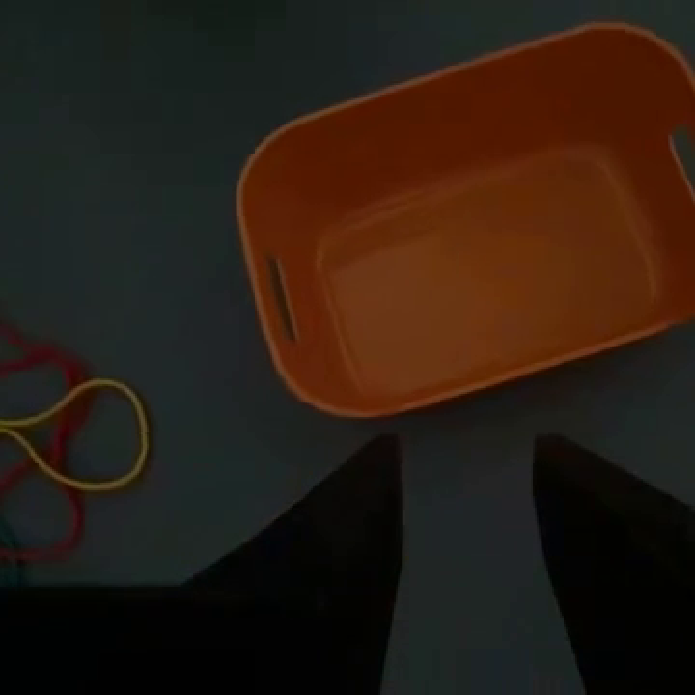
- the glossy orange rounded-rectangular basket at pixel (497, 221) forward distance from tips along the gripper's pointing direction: 6.4 inches
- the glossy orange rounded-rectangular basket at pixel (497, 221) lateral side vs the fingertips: right
